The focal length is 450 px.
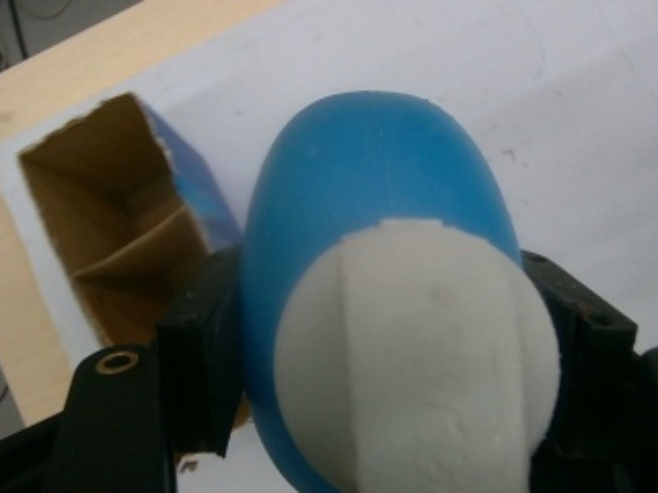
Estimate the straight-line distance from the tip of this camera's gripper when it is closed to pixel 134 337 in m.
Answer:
0.292

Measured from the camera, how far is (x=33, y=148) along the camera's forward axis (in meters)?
0.322

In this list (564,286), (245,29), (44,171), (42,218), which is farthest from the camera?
(245,29)

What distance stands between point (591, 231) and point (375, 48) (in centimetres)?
29.7

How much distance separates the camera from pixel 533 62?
47.2 centimetres

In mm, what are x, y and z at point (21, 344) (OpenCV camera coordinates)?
(-345, 109, 497)

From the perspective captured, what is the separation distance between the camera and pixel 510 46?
47.4 centimetres

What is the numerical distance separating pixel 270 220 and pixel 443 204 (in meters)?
0.030

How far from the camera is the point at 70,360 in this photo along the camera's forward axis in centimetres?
47.8

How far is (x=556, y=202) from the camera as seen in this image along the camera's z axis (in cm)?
46.1

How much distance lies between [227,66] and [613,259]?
1.498 feet

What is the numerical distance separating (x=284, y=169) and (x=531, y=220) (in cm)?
43.5

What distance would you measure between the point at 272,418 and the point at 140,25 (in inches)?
21.69

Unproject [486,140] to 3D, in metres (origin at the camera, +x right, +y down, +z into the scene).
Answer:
(0.165, -0.111, 0.468)

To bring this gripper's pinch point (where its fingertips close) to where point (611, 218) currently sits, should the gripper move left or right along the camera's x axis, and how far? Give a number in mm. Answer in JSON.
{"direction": "right", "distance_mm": 282}

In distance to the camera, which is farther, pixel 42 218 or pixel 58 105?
pixel 58 105

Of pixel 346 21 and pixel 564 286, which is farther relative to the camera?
pixel 346 21

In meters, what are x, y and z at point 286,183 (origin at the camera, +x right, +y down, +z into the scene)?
(-0.008, -0.011, 0.082)

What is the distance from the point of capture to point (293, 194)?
0.260 feet

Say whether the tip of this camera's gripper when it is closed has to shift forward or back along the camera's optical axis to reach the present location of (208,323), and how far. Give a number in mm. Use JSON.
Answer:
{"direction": "back", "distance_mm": 42}

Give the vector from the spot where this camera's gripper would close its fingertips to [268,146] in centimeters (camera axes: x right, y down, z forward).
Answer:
(-7.5, -11.5, 36.6)

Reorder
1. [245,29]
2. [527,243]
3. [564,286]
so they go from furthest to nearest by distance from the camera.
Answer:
1. [245,29]
2. [527,243]
3. [564,286]

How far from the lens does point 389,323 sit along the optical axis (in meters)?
0.053

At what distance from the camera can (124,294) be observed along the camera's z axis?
36.7 centimetres

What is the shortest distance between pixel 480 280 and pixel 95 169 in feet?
1.343

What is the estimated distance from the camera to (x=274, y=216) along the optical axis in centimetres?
8.0

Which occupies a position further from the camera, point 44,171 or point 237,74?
point 237,74
